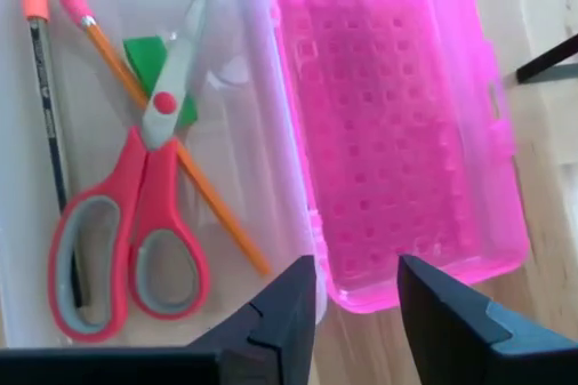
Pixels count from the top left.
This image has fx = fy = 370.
Q: If a marble started at the green eraser at pixel [145, 49] and rolled straight toward the left edge of the photo, would it cross the photo's centre line?
A: no
Q: Calling sorted(objects, key=lambda o: o.y) on pixel coordinates with y pointing down, which is first, the green eraser at pixel [145, 49] or the scissors at pixel [138, 190]?
A: the green eraser
